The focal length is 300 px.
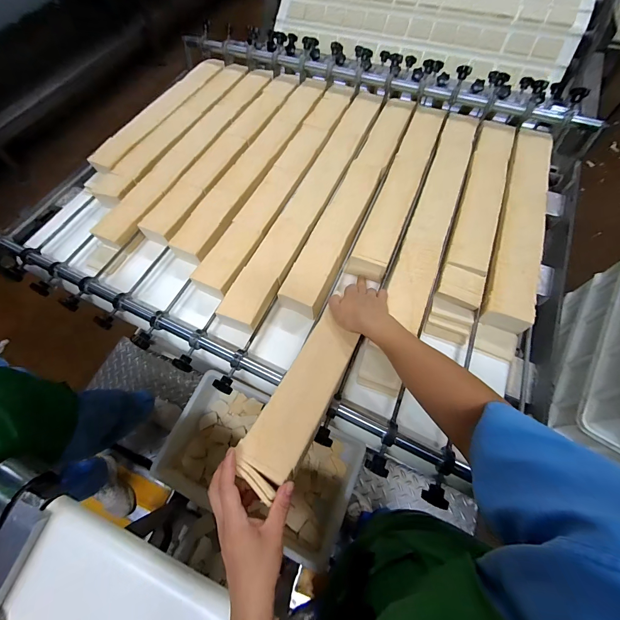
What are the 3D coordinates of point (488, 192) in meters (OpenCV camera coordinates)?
(0.396, -0.261, 0.684)

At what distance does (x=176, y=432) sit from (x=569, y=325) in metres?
1.462

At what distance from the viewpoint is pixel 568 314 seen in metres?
1.131

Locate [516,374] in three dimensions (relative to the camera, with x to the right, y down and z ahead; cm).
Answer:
(36.7, 11.5, 55.6)

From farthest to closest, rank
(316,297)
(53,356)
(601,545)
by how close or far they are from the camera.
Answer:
(53,356), (316,297), (601,545)

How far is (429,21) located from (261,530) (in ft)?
5.225

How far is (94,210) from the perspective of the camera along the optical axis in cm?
75.7

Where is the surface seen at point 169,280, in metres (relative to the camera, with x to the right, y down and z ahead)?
(-0.315, -0.065, 0.659)

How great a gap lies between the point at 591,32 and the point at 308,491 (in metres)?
1.831

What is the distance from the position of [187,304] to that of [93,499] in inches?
38.90

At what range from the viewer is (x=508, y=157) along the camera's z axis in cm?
73.2

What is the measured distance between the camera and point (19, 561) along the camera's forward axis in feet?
1.532

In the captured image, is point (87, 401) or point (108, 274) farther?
point (87, 401)

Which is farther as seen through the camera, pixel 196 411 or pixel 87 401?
pixel 196 411

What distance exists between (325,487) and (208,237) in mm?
978

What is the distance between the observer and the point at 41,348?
68.42 inches

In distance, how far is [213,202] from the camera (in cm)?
69.9

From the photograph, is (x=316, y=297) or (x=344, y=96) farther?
(x=344, y=96)

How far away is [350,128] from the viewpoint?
805mm

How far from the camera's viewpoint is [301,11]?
4.012 feet

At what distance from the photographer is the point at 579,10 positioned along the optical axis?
3.300 ft

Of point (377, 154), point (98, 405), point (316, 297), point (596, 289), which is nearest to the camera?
point (316, 297)

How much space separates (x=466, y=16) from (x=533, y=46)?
262 mm
